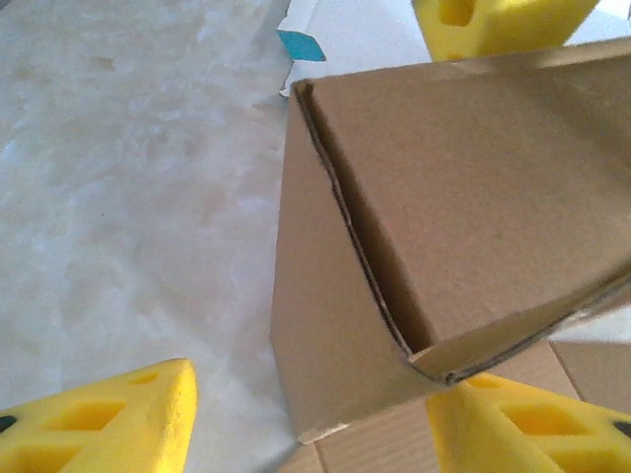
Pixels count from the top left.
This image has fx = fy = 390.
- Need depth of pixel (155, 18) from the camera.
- 0.283 metres
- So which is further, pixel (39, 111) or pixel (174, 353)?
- pixel (39, 111)
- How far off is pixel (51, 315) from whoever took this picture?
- 0.185 metres
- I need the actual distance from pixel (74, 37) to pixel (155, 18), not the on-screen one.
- 0.057 metres
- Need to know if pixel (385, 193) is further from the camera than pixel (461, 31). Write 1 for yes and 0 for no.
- 0
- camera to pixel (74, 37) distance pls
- 0.264 metres
